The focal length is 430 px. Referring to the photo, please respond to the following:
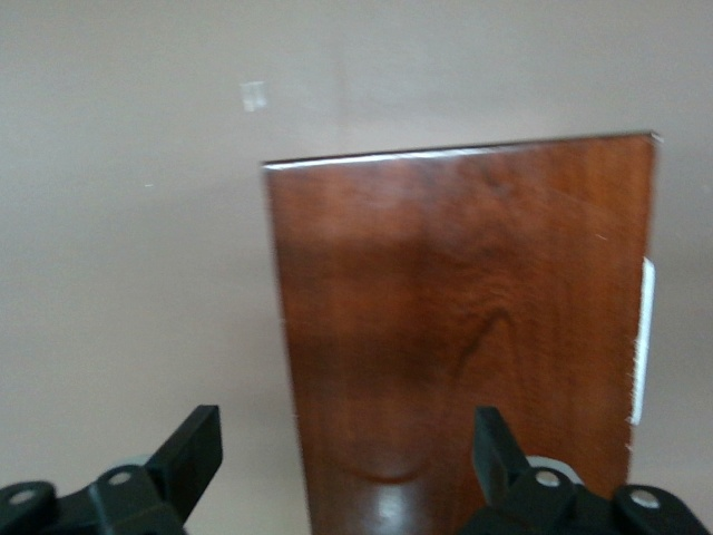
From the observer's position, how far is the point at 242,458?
0.595 metres

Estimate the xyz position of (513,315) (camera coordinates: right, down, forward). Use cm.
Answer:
(10.9, 3.1, 30.6)

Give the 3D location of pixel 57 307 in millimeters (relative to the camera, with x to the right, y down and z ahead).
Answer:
(-392, 45, 554)

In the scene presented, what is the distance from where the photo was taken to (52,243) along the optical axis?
1.748ft

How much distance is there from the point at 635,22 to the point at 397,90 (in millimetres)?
249

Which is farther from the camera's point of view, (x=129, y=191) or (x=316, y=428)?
(x=129, y=191)

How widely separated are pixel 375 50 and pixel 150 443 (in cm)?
58.2

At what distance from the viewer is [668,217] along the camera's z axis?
18.90 inches

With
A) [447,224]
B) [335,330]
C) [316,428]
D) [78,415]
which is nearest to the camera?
[447,224]

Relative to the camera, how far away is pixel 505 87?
458 mm

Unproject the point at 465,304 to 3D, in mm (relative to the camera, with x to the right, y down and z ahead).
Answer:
(74, 23, 306)

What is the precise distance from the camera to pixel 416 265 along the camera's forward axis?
0.300m

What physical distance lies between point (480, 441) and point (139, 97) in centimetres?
51.3

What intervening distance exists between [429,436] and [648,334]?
0.350 metres

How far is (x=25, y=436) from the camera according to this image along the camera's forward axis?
23.90 inches

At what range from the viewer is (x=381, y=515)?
35.5cm

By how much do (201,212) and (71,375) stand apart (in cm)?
29.8

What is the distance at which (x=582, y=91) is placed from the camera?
1.491 ft

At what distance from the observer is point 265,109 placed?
479 millimetres

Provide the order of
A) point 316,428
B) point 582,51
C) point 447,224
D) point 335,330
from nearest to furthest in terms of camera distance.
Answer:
1. point 447,224
2. point 335,330
3. point 316,428
4. point 582,51

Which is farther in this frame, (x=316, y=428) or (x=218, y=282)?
(x=218, y=282)

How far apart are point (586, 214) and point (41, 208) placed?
590 millimetres

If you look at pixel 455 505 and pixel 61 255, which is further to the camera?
pixel 61 255
